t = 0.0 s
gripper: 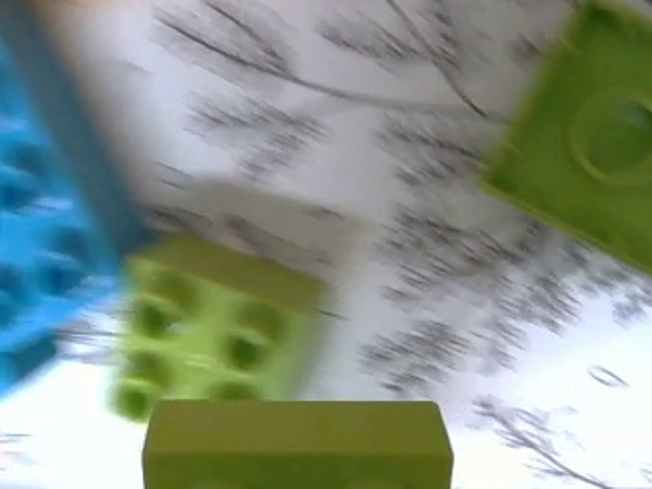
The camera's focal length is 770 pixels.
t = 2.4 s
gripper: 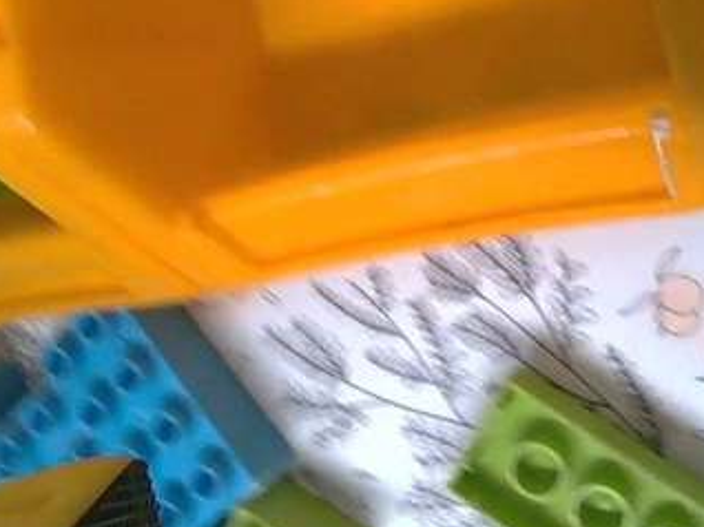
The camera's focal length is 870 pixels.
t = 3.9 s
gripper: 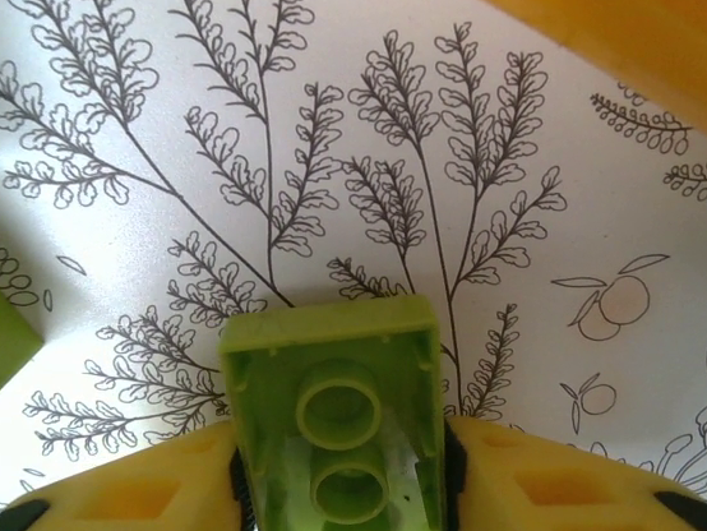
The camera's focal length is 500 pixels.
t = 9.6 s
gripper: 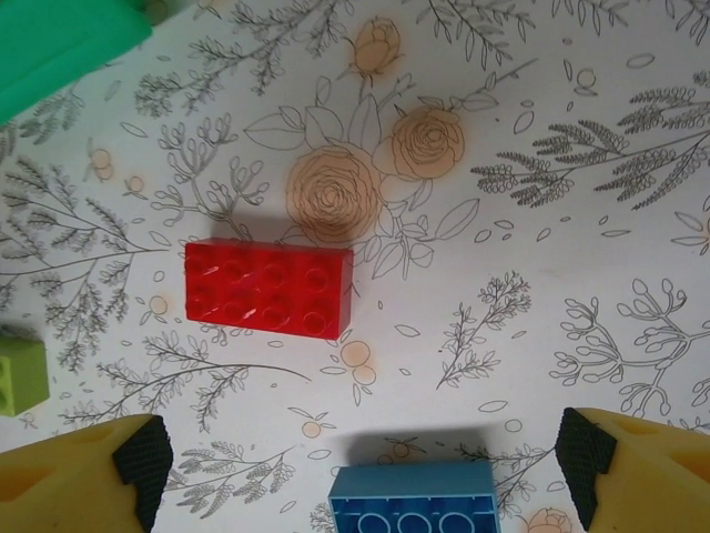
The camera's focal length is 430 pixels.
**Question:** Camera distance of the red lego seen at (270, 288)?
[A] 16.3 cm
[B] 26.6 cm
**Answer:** A

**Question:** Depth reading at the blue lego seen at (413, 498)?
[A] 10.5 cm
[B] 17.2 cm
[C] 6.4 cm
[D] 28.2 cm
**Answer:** B

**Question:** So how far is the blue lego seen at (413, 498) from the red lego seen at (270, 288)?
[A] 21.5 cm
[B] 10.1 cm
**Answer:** B

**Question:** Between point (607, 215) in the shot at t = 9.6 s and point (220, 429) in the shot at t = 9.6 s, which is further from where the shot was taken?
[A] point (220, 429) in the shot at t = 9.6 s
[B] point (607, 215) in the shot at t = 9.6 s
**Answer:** A

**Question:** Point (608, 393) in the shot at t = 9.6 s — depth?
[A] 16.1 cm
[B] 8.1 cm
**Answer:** A

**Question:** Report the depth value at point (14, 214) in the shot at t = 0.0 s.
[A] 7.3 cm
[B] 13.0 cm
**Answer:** B

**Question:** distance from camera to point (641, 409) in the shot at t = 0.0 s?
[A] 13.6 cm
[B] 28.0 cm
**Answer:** A

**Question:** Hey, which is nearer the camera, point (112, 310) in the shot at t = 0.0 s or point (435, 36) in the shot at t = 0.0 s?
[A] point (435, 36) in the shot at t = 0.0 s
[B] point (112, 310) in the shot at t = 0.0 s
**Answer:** A

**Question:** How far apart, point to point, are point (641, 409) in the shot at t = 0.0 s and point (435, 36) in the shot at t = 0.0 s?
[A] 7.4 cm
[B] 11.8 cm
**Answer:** A

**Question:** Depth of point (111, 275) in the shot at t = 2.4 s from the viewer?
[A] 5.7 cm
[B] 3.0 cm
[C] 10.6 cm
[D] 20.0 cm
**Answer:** D

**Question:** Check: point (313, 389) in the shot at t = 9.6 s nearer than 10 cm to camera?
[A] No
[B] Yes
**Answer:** A

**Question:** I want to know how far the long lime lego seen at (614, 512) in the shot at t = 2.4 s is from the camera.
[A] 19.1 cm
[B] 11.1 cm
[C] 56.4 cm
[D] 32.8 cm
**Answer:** A

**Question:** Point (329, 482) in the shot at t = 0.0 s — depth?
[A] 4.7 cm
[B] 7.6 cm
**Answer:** B

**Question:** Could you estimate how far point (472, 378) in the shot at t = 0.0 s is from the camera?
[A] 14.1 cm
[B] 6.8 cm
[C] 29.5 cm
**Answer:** A

